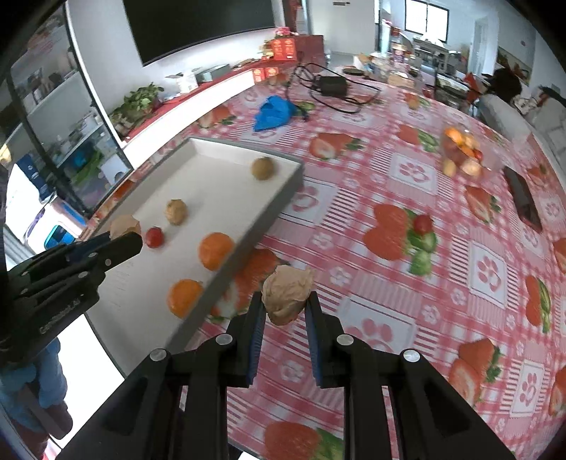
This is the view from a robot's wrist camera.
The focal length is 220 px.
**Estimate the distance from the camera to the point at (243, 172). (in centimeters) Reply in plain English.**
Looking through the camera, the point at (243, 172) is about 28 cm away.

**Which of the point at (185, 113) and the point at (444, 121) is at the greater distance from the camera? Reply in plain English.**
Given the point at (185, 113) and the point at (444, 121), the farther one from the lens is the point at (185, 113).

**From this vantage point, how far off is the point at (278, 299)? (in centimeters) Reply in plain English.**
The estimated depth of the point at (278, 299) from the camera is 10 cm.

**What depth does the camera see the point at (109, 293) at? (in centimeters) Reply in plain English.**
The range from the camera to the point at (109, 293) is 20 cm.

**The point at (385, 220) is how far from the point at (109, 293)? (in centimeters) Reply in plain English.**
The point at (385, 220) lies at a distance from the point at (109, 293) of about 34 cm.

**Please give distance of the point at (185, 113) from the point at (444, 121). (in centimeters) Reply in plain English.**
The point at (444, 121) lies at a distance from the point at (185, 113) of about 174 cm.

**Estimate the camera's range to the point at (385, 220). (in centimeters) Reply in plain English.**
Along the camera's viewing axis, the point at (385, 220) is 22 cm out.

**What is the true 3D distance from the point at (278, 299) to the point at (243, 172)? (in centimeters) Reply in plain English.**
The vector from the point at (278, 299) to the point at (243, 172) has a length of 22 cm.

